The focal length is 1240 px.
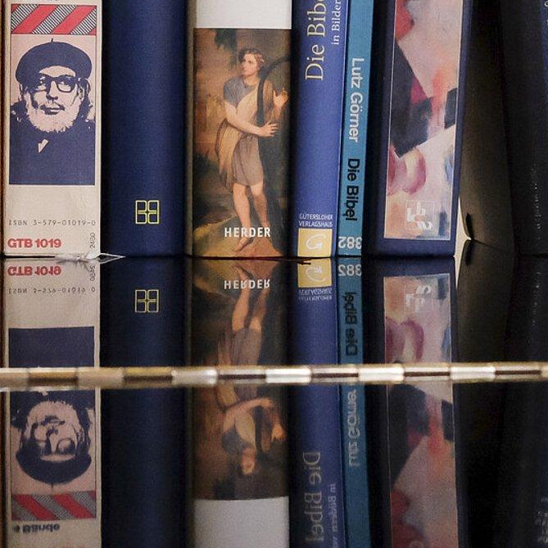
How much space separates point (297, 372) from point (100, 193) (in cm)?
38

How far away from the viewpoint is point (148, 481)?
0.89 feet

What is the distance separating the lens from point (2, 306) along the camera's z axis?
490mm

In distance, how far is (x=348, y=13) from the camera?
0.75m

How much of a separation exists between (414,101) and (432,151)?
0.03m

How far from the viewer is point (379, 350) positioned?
0.42m

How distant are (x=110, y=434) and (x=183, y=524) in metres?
0.06

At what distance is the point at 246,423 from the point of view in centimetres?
32

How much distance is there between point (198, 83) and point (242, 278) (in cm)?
15

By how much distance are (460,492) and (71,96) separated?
485 millimetres

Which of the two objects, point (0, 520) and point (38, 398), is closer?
point (0, 520)

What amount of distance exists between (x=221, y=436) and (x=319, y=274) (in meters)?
0.36

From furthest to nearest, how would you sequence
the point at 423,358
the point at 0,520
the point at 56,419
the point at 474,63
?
1. the point at 474,63
2. the point at 423,358
3. the point at 56,419
4. the point at 0,520

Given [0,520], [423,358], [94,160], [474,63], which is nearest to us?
[0,520]

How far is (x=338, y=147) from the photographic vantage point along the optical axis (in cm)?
74

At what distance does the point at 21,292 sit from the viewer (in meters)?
0.54

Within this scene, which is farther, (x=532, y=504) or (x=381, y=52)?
(x=381, y=52)

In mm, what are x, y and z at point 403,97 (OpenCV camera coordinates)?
(78, -107, 765)

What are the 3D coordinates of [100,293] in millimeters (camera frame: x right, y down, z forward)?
(-78, 9, 550)

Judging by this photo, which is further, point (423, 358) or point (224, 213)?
point (224, 213)

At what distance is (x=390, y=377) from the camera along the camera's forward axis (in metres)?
0.37

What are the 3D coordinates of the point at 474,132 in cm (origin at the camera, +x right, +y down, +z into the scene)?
(14, -10, 88)

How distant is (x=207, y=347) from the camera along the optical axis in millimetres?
411
